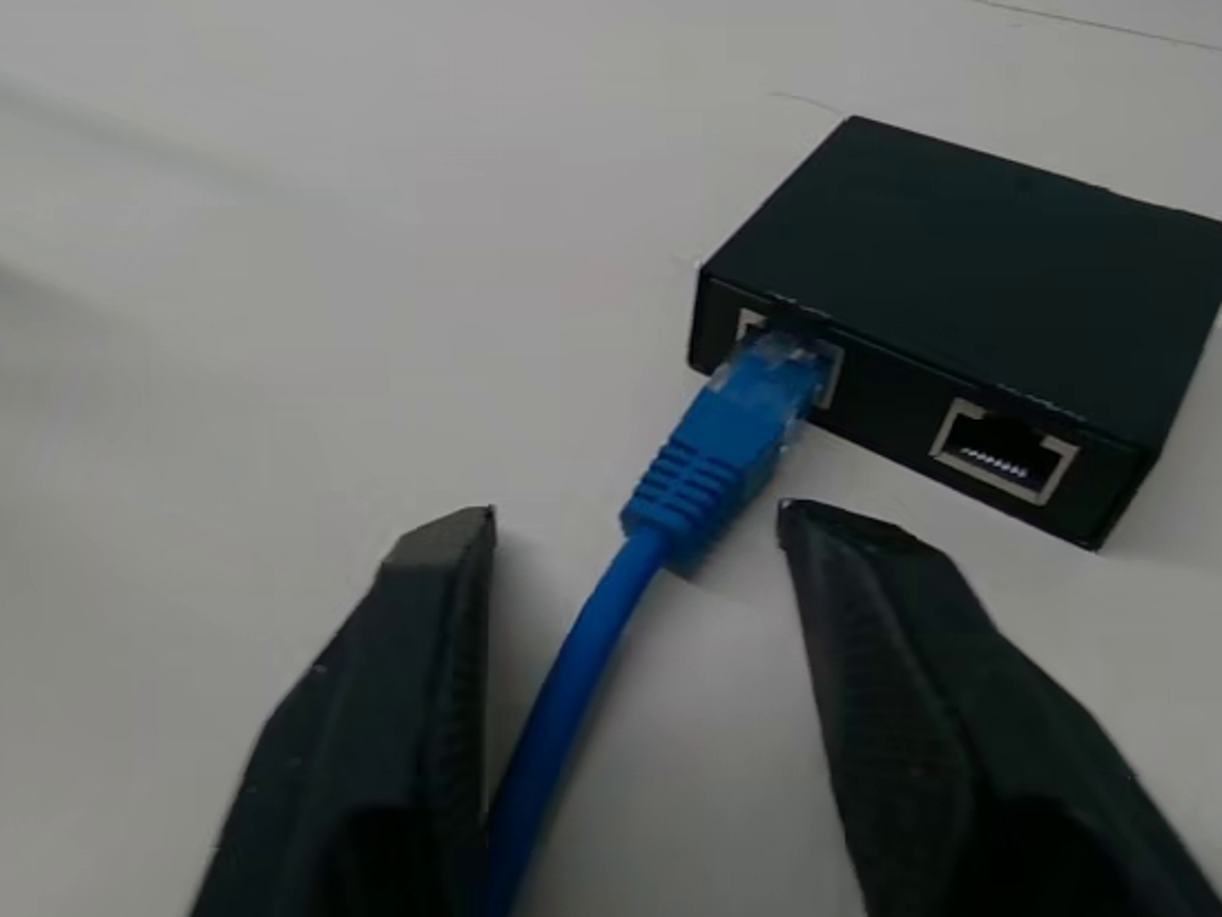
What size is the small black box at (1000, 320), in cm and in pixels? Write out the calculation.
Actual size ≈ 5.8 cm
Opposite edges: (751, 218), (1182, 396)
Apparent size = √((1182 - 751)² + (396 - 218)²) = 466 px
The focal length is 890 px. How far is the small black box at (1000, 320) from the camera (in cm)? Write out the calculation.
Depth = focal length × actual size / apparent size = 890 × 5.8 / 466 = 11.1 cm
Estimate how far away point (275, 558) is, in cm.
11.1
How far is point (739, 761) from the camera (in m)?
0.09
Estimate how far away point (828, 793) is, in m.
0.09
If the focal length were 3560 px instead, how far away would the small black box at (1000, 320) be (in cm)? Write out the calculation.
Depth = focal length × actual size / apparent size = 3560 × 5.8 / 466 = 44.3 cm
